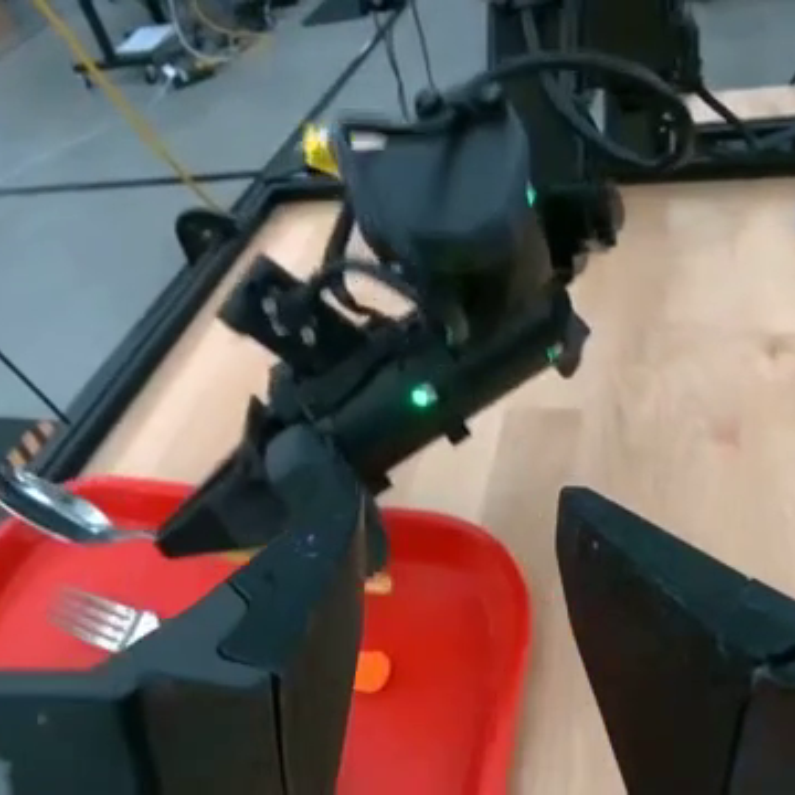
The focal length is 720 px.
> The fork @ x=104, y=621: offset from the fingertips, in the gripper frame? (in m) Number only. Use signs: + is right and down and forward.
[-0.19, 0.22, 0.27]
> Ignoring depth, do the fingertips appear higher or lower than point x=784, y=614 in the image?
Higher.
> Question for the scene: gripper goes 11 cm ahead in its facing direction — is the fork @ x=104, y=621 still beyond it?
Yes.
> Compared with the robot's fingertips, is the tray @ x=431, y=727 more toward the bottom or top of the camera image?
Bottom.
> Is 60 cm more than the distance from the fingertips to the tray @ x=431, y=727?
Yes.
